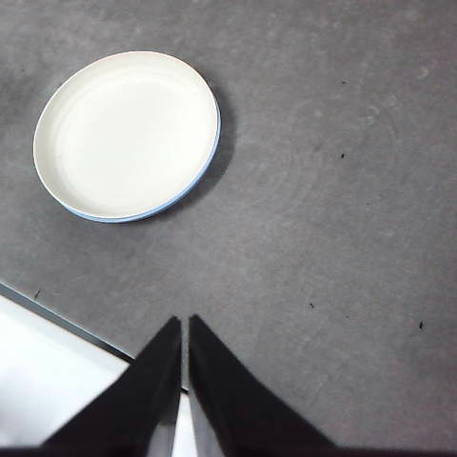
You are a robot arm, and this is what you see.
Is the white plate small enough across to fit a 40 cm opening?
Answer: Yes
